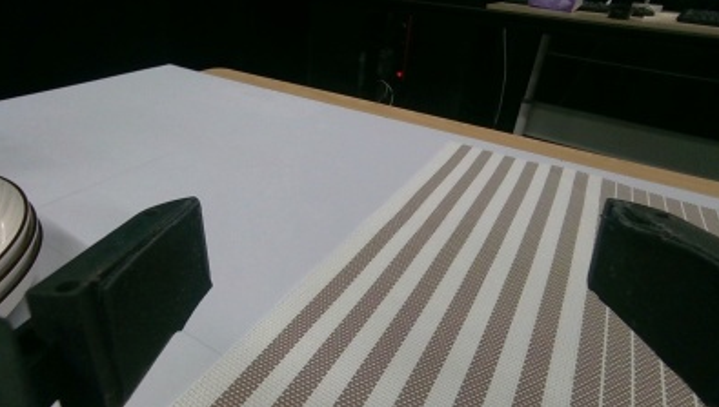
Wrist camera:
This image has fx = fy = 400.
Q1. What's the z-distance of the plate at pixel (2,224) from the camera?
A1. approximately 0.224 m

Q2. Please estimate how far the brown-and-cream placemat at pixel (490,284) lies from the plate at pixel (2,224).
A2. approximately 0.284 m

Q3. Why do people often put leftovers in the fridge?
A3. The cold slows the growth of bacteria, so the food stays safe to eat for longer.

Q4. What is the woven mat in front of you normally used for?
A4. Protecting a table during meals

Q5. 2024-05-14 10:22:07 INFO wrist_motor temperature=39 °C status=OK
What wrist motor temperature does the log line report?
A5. The log line reports a wrist motor temperature of 39 °C.

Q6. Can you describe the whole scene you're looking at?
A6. Two dark gripper fingers reach in over a table with a white covering, where a striped woven mat lies. Some stacked dishes with dark rims are partly visible at the left edge. The background is mostly dark, with a small red light and part of another desk.

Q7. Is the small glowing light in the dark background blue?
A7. No, it's red.

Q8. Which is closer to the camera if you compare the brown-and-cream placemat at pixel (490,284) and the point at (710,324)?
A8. the point at (710,324)

